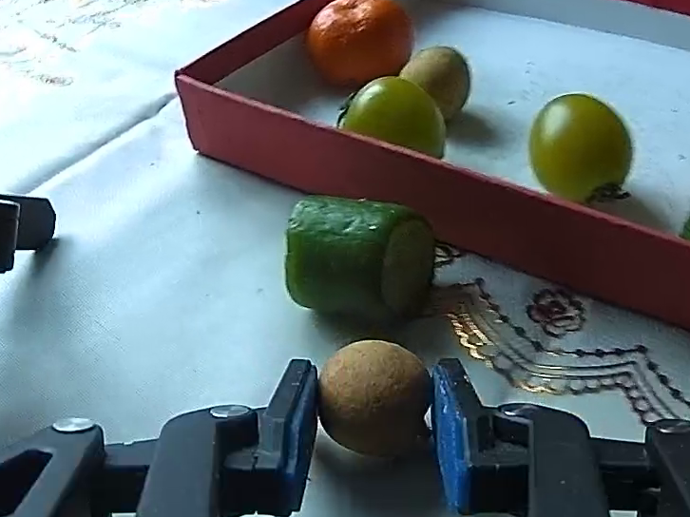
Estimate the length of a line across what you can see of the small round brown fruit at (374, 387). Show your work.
True size ≈ 2.4 cm
Endpoints: (374, 339), (374, 458)
Apparent size = 458 − 339 = 119 px
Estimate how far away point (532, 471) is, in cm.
8.0
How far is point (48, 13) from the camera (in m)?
0.44
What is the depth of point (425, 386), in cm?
13.2
